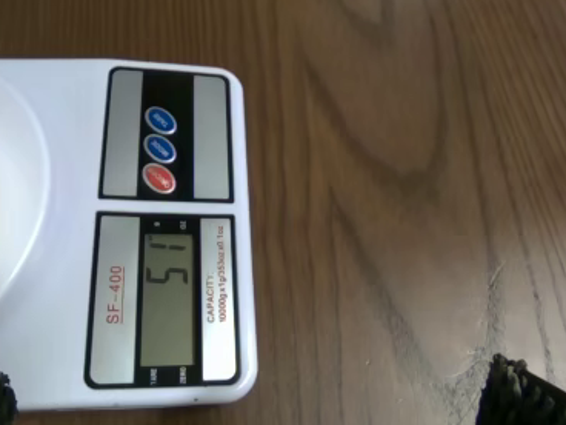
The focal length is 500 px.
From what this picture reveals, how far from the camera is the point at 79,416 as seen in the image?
0.184 meters

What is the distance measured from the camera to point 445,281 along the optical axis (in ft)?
0.742

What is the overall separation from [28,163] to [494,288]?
0.203m

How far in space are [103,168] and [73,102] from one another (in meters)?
0.037

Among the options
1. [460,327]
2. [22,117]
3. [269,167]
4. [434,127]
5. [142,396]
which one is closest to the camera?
[142,396]

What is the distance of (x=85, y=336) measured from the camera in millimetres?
176

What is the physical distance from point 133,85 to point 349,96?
11.1 centimetres

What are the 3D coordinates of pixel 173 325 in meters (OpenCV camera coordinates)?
(-0.042, 0.043, 0.185)

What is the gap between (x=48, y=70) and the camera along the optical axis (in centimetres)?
22.2

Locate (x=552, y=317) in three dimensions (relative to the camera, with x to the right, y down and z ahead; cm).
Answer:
(11.7, 4.6, 22.5)

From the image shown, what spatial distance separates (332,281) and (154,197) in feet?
0.277

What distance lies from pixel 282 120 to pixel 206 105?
0.135 ft

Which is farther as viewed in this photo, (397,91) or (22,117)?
(397,91)

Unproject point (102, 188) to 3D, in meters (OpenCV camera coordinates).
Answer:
(-0.075, -0.010, 0.202)

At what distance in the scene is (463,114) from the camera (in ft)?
0.878

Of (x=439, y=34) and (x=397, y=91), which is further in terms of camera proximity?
(x=439, y=34)

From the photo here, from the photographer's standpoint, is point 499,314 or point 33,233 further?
point 499,314

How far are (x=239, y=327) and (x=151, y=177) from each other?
0.073 m

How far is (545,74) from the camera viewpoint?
28.7 centimetres

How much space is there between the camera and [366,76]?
0.892 feet

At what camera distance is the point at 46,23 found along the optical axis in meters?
0.263

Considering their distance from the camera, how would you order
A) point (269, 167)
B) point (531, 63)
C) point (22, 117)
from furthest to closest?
point (531, 63) > point (269, 167) > point (22, 117)

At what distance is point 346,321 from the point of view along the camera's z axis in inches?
8.38
